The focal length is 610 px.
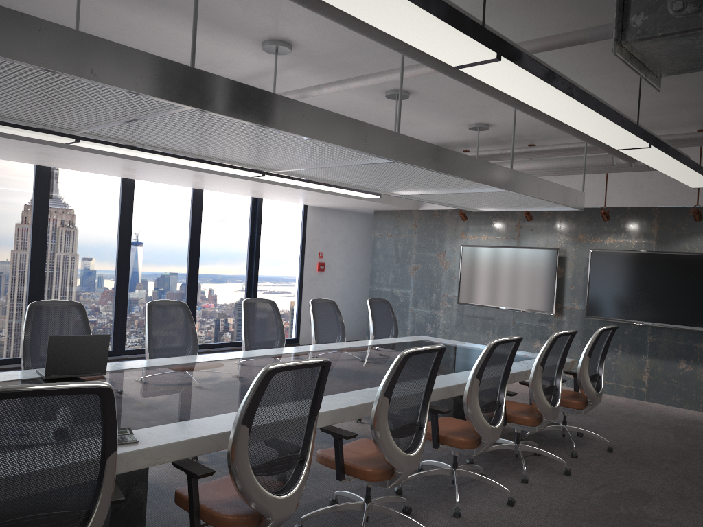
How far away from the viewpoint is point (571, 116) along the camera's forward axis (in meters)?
3.30

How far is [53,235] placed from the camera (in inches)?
310

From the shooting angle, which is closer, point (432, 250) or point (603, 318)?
point (603, 318)

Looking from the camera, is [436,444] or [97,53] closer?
[97,53]

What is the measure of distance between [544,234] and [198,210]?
5243 millimetres

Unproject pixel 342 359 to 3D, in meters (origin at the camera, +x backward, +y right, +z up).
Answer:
(-5.25, -0.08, -0.83)

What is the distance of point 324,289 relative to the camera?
11501mm

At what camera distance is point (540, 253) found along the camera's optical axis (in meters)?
8.82

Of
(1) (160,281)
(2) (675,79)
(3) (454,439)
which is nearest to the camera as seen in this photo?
(3) (454,439)

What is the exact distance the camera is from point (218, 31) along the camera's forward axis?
4832 millimetres

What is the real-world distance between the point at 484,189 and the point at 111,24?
11.2 feet

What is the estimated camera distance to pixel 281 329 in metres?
6.12

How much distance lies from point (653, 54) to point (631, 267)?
5623 mm

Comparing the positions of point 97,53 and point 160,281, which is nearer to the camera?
point 97,53

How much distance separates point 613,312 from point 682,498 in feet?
12.9

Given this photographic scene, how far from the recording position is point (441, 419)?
4.54 m

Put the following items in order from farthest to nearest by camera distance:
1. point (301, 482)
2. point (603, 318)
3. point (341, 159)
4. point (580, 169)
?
point (603, 318)
point (580, 169)
point (341, 159)
point (301, 482)

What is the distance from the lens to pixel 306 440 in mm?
2876

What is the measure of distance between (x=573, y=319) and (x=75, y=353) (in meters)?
6.81

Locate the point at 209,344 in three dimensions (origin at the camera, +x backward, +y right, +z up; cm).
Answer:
(-973, -228, -130)

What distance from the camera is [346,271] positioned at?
470 inches

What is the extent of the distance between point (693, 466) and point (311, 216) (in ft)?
24.4

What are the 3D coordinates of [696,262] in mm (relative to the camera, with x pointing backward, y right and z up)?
(-7470, 4233, 13)
